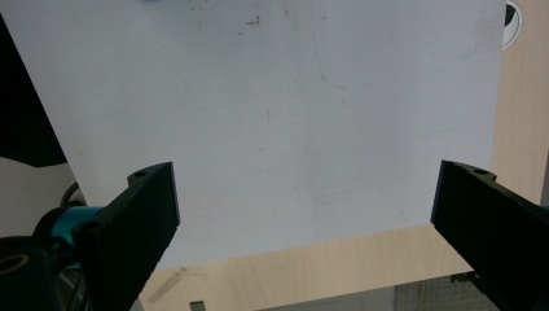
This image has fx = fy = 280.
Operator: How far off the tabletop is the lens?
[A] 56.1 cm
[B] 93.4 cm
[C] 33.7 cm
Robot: [C] 33.7 cm
